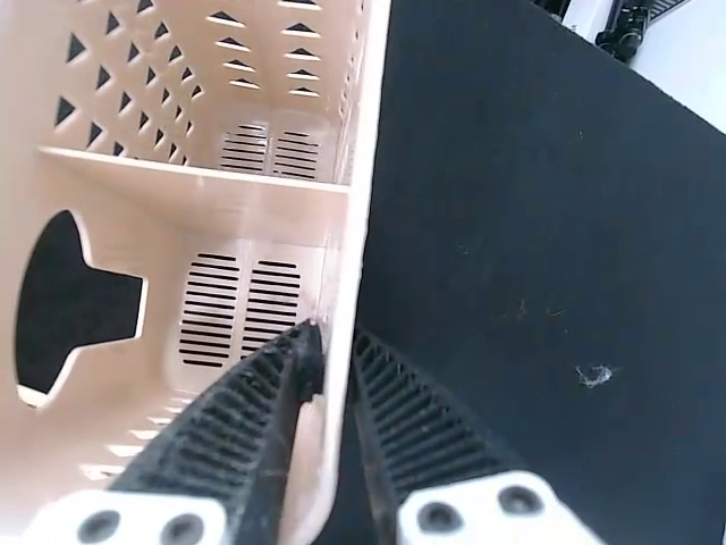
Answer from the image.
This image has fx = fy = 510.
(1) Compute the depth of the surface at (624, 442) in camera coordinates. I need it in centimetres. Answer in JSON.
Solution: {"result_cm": 29}
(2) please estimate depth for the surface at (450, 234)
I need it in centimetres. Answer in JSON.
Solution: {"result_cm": 27}
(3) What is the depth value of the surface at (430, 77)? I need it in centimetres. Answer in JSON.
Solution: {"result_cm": 28}
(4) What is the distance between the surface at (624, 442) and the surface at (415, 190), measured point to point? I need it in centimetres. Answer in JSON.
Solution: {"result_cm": 19}
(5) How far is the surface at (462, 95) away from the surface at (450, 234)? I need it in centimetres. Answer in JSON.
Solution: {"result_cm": 8}
